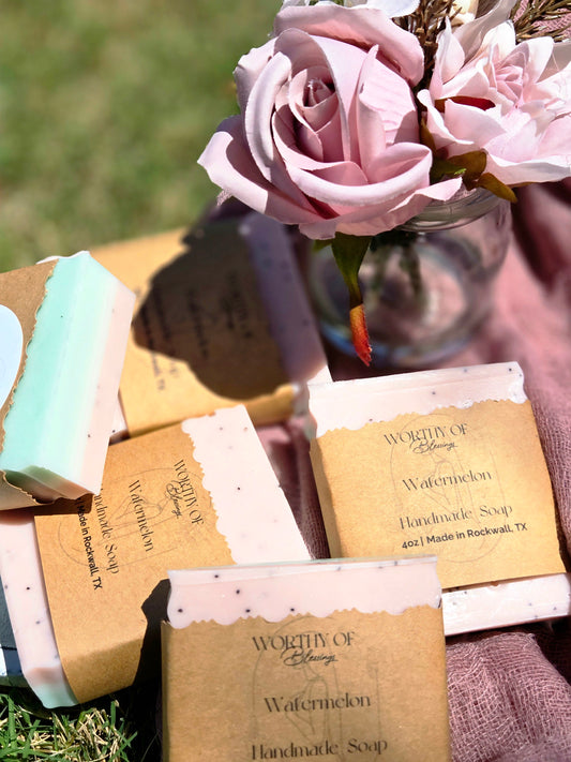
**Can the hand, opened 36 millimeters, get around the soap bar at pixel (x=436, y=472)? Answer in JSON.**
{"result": false}

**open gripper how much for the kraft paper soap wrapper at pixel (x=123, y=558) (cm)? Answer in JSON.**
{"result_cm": 5.9}

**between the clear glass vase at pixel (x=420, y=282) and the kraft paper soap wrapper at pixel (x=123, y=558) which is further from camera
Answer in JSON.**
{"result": "clear glass vase"}

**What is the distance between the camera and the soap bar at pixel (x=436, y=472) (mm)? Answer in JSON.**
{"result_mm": 322}

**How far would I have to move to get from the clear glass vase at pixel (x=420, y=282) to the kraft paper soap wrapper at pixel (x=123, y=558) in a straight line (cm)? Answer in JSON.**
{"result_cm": 15.2}

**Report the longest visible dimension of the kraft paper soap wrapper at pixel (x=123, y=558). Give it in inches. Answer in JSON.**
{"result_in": 3.4}

